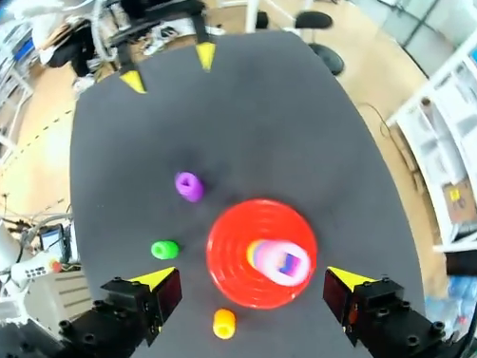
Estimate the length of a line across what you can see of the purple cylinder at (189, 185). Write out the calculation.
True span: about 3.4 cm
Opposite edges: (181, 196), (196, 177)
Apparent span = sqrt((196 - 181)^2 + (196 - 177)^2) = 24 px
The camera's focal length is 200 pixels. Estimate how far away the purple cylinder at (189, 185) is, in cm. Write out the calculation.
Distance from the camera = focal length * true span / apparent span = 200 * 3.4 / 24 = 28.3 cm
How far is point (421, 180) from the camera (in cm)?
114.9
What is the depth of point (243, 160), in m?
0.341
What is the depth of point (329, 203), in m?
0.339
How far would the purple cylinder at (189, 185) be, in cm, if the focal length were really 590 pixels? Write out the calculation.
Distance from the camera = focal length * true span / apparent span = 590 * 3.4 / 24 = 83.6 cm
